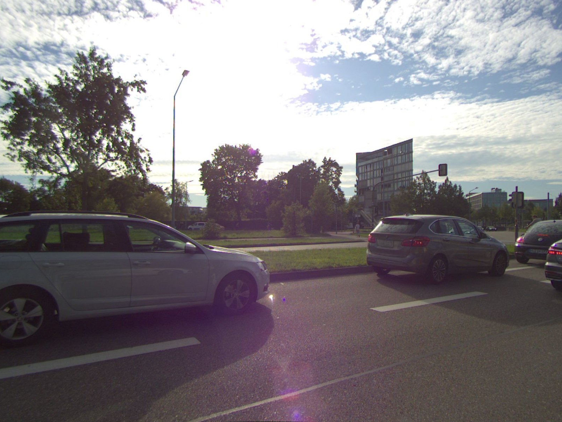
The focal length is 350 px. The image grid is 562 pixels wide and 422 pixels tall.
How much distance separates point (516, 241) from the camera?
12159mm

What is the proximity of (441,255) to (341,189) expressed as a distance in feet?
219

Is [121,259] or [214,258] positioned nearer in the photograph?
[121,259]

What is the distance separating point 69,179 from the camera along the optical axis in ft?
64.5

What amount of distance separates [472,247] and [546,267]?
1827 millimetres

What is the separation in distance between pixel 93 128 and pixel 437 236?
1807cm

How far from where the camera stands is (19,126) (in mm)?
16653

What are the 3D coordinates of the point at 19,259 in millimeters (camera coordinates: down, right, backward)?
(517, -2926, -3768)

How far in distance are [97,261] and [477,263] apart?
8.84m

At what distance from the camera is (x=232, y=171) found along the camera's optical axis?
255 feet

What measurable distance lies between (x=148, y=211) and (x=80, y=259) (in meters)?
77.6

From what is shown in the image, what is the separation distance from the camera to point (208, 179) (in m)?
78.4

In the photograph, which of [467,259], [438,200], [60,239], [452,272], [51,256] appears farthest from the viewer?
[438,200]

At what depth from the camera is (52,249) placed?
14.5ft

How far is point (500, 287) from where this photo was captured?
755 centimetres

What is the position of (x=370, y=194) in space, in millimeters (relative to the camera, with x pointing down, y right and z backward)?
(-1583, 8818, -34623)

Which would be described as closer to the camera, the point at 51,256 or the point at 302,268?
the point at 51,256

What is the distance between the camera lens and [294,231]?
36.0 m

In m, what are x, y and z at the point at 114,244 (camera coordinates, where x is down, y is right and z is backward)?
(0.41, -2.11, -4.29)

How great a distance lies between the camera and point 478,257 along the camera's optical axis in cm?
896

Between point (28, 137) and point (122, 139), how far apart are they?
5.24 metres

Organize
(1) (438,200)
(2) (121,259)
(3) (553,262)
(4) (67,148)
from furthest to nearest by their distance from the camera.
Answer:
1. (1) (438,200)
2. (4) (67,148)
3. (3) (553,262)
4. (2) (121,259)

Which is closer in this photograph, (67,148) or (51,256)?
(51,256)
